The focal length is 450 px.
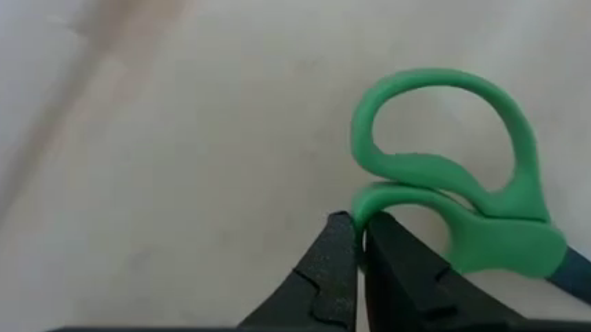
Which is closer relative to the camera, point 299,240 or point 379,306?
point 379,306

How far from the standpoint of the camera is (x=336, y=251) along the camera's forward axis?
82mm

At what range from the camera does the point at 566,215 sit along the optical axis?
0.141 metres

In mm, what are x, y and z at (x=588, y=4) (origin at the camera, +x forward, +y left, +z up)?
(135, -93, 51)

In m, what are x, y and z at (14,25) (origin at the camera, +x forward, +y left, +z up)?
(0.124, 0.078, 0.039)

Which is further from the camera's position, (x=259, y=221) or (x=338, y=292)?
(x=259, y=221)

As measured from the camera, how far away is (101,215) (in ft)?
0.430

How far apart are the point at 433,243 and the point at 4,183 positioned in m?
0.127

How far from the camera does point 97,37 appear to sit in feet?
0.413

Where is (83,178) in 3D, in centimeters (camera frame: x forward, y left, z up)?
(13.0, 6.1, -0.3)

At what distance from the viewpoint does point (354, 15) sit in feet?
0.428

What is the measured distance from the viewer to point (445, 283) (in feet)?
0.226

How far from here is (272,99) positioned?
13.1 centimetres

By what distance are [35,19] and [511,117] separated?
0.135 metres

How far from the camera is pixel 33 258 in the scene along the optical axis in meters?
0.131

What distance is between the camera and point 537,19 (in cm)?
13.4

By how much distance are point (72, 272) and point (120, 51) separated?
65 millimetres

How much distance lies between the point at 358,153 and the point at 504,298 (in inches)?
2.85

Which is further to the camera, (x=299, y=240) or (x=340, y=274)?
(x=299, y=240)

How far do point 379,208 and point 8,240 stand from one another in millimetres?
105

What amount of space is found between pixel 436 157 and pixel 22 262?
120 millimetres
